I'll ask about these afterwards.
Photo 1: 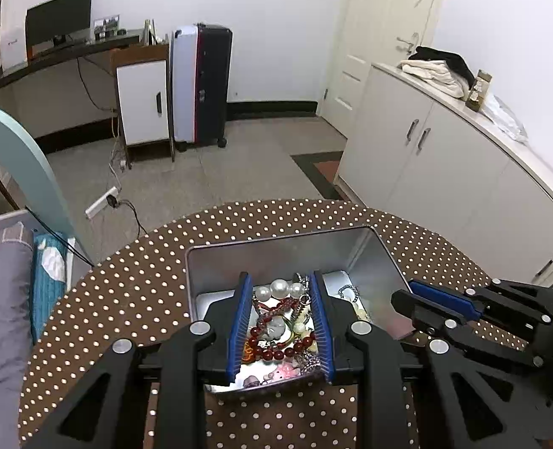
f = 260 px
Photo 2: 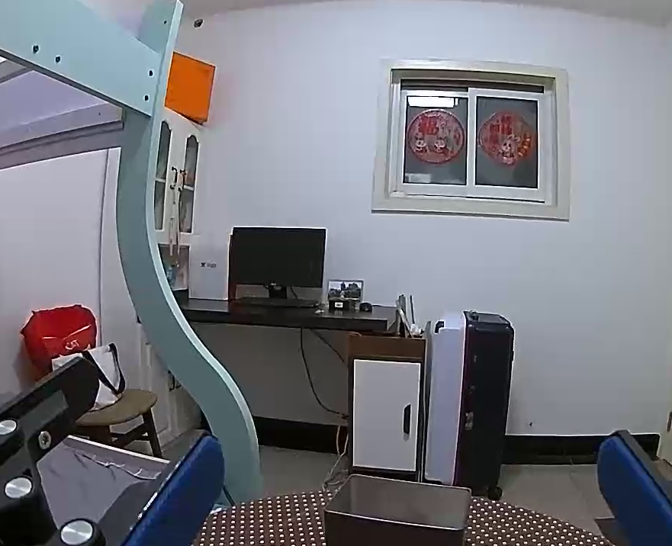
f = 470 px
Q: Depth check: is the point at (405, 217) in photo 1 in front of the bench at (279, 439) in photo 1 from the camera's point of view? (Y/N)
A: N.
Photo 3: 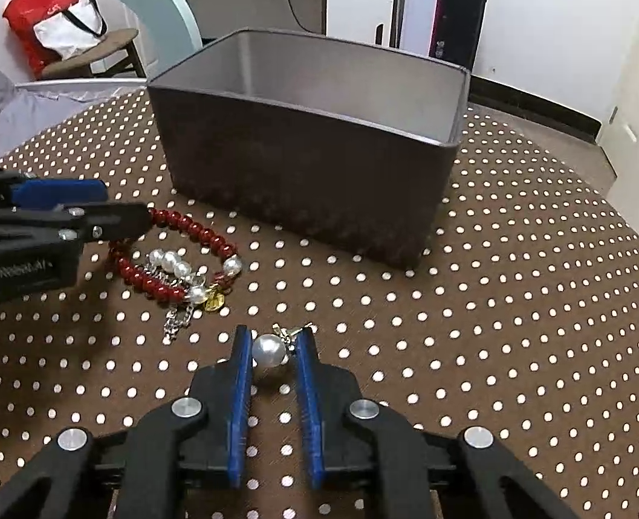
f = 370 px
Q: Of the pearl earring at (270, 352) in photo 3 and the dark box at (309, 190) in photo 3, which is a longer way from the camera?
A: The dark box.
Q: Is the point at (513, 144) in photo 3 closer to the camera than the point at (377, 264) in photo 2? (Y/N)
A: Y.
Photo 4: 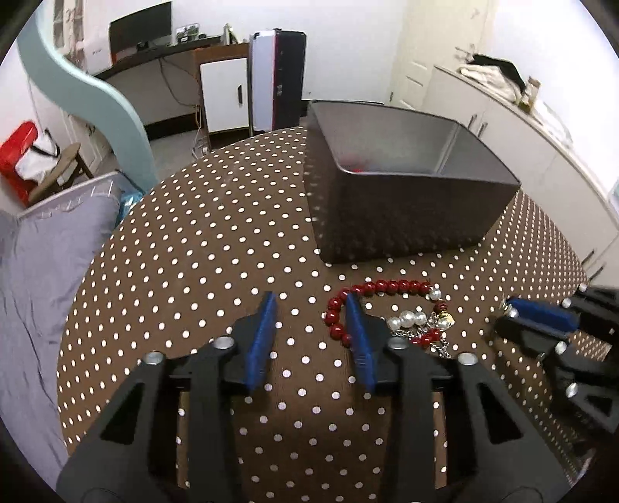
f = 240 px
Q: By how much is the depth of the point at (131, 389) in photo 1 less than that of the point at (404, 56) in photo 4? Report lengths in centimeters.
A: 151.6 cm.
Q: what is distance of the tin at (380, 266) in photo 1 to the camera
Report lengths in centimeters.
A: About 18.9 cm.
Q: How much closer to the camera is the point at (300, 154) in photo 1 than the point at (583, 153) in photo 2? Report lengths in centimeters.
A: 45.7 cm.
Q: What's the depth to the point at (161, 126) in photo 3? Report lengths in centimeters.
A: About 16.3 cm.
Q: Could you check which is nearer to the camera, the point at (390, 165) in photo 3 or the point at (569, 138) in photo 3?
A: The point at (390, 165) in photo 3.
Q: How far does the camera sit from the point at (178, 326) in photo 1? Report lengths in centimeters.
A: About 18.3 cm.
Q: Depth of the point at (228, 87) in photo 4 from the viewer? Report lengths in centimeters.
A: About 109.6 cm.
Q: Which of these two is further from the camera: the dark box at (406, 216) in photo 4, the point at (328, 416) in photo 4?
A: The dark box at (406, 216) in photo 4.
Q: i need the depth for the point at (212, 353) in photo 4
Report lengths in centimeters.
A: About 6.8 cm.
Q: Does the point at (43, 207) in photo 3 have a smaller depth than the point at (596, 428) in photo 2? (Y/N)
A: Y.
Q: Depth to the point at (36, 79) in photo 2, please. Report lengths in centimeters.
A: About 94.9 cm.
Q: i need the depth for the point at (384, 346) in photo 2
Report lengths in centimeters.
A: About 177.0 cm.
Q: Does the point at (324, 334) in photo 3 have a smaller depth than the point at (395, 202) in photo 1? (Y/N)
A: Y.
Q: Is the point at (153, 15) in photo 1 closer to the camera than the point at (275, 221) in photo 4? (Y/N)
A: N.
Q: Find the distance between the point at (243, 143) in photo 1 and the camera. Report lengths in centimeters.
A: About 172.1 cm.
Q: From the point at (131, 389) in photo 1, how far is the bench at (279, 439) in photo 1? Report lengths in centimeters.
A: About 14.0 cm.
